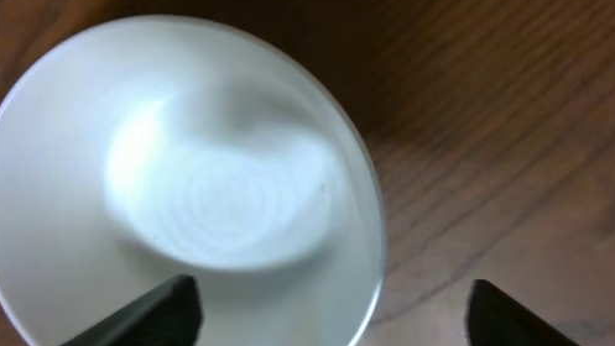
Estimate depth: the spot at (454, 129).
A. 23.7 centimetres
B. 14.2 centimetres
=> B
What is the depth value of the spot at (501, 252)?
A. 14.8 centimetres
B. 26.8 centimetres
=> A
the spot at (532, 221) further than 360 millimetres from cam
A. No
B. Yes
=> A
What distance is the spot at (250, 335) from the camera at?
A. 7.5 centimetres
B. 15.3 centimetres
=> B
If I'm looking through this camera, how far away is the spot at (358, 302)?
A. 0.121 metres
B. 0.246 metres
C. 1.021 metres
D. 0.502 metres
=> A
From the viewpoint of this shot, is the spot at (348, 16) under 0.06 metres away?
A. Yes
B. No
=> B
